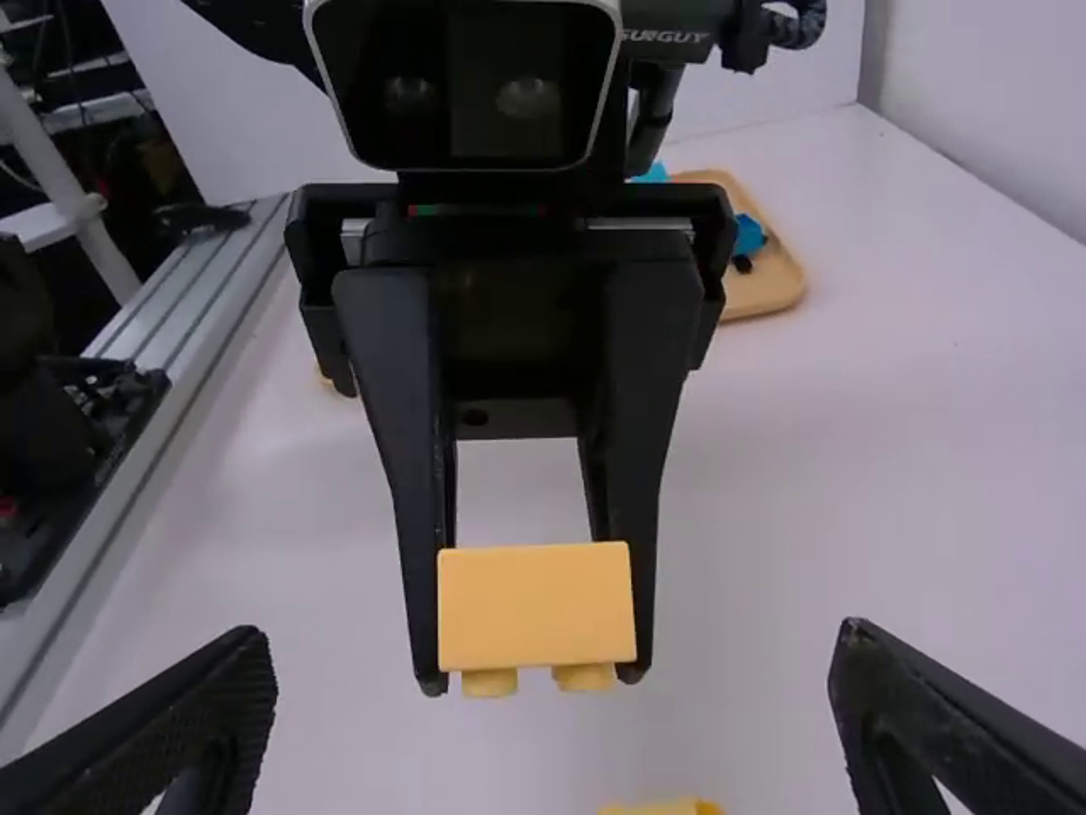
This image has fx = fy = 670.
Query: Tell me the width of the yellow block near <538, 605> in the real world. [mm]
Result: That'd be about 19 mm.
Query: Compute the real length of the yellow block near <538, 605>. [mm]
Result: My estimate is 32 mm.
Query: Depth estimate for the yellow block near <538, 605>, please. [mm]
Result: Looks like 109 mm.
